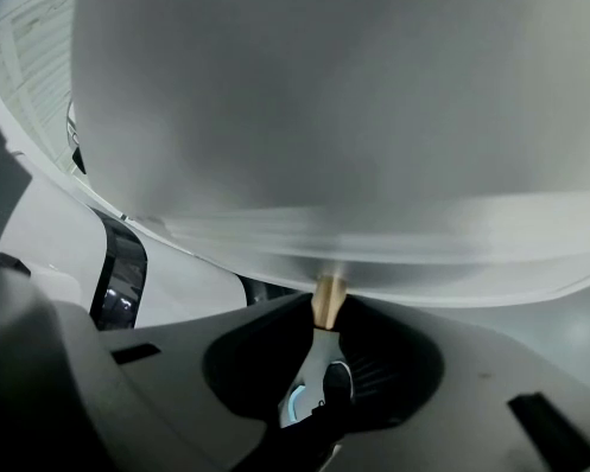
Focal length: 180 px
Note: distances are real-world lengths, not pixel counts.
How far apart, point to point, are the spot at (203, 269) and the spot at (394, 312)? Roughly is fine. 60 centimeters
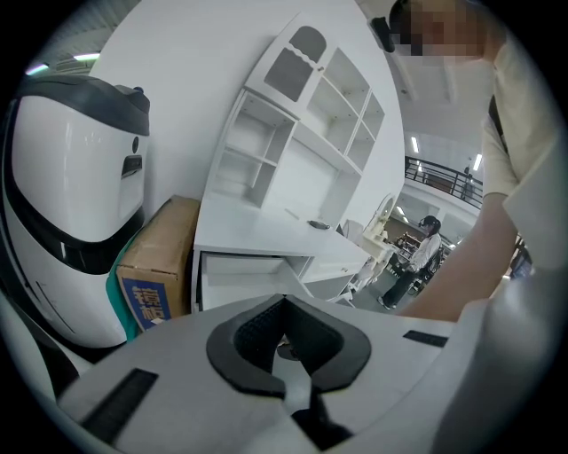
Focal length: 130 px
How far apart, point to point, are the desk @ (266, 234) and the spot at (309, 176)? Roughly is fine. 77 centimeters
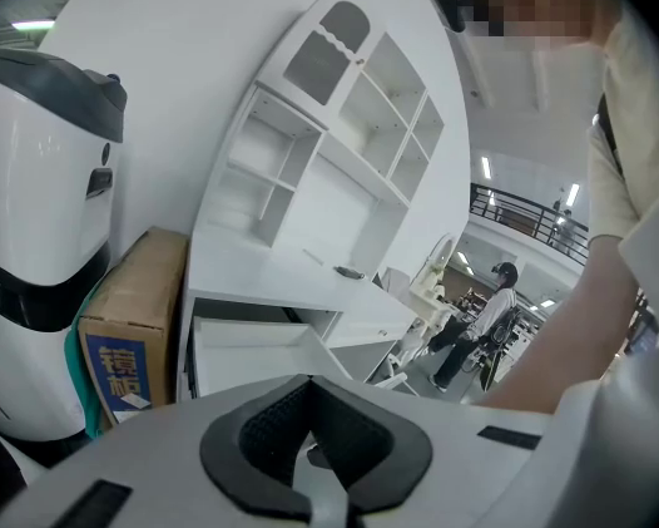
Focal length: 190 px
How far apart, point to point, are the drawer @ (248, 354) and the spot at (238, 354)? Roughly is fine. 3 centimeters
